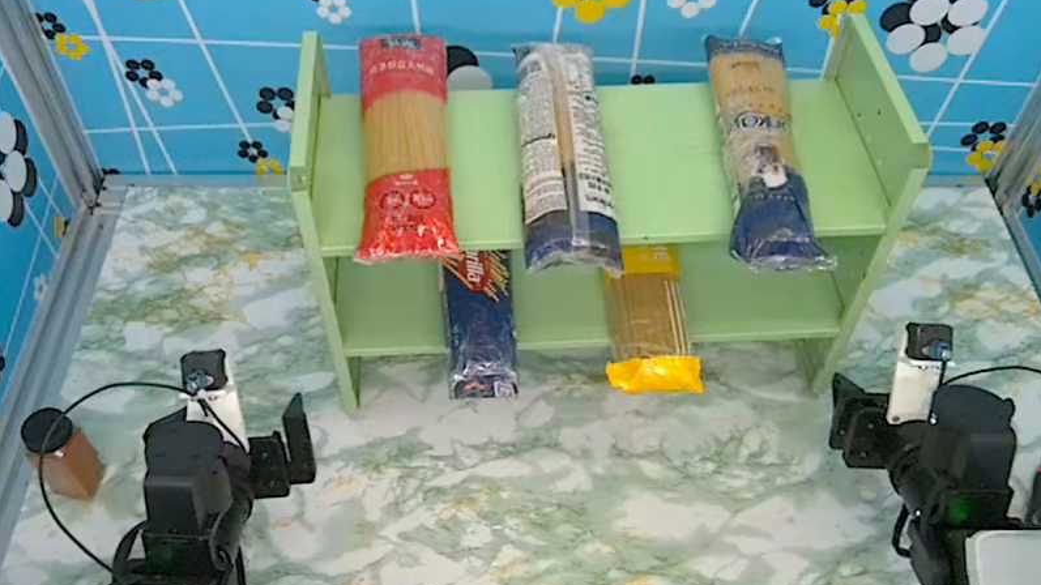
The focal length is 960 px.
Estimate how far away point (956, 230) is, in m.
1.170
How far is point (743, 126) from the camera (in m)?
0.851
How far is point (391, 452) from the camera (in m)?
0.990
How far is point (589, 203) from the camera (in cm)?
78.9
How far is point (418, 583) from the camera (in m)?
0.898
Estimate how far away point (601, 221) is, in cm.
78.6
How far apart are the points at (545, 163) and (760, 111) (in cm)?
20.7
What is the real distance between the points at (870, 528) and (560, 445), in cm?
31.1
